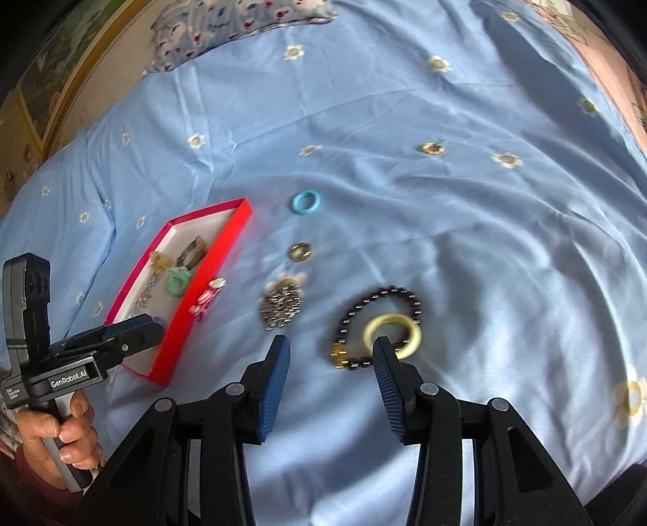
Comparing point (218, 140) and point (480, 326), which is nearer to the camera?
point (480, 326)

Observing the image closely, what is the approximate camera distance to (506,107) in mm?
290

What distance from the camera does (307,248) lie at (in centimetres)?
26.0

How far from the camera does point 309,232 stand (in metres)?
0.275

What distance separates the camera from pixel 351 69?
15.31 inches

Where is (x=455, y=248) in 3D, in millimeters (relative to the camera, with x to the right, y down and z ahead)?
(106, -24, 189)

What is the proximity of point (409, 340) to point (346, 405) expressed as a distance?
0.057m

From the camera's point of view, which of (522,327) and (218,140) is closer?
(522,327)

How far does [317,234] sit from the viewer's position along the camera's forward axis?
26.7cm

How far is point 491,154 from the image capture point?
0.260m

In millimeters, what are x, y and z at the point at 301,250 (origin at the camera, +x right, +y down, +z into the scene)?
(-29, -28, 262)

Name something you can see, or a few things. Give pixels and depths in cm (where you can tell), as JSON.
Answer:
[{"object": "gold ring", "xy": [300, 252]}, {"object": "dark bead bracelet", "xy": [352, 312]}, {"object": "blue ring", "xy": [306, 202]}, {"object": "patterned pillow", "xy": [242, 24]}, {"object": "red-rimmed tray", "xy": [190, 300], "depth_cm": 24.8}, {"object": "bedsheet", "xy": [484, 242], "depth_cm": 17.9}]

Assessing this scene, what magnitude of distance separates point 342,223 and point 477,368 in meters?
0.195

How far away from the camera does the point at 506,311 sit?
133 mm

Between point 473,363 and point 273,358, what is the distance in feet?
0.365

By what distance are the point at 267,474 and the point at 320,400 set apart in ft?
0.214

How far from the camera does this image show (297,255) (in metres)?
0.259

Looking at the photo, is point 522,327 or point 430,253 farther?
point 430,253
